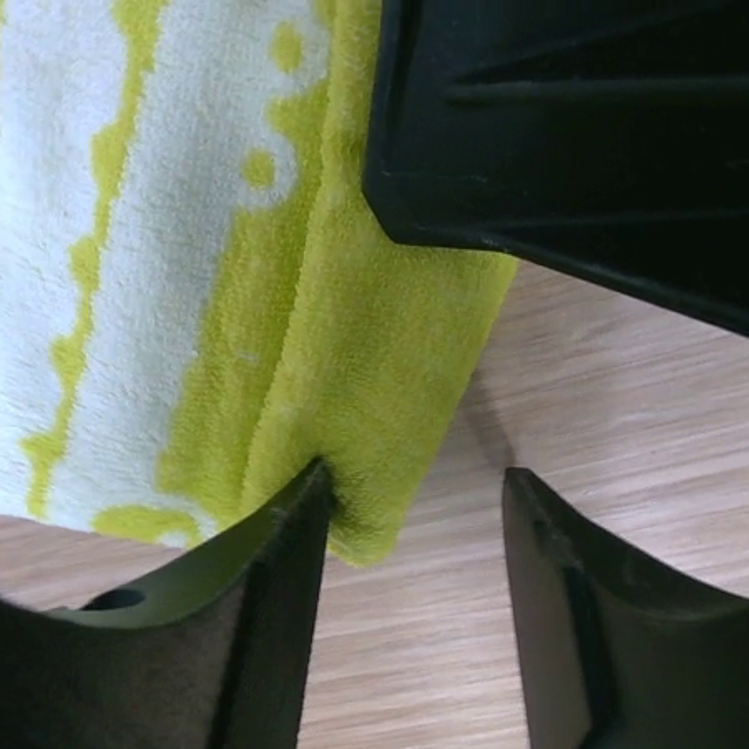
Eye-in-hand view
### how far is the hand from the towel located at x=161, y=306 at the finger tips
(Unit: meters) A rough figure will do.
0.07 meters, roughly.

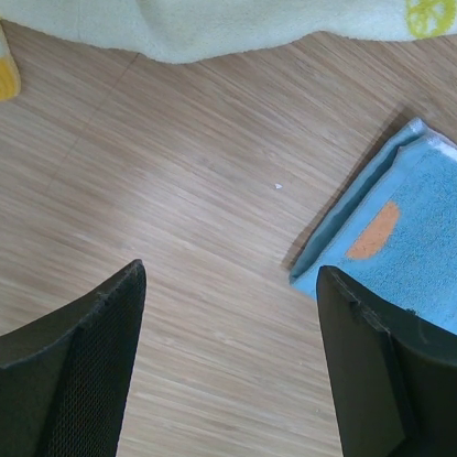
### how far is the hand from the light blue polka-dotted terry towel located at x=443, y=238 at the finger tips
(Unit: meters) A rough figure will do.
0.18 meters, roughly.

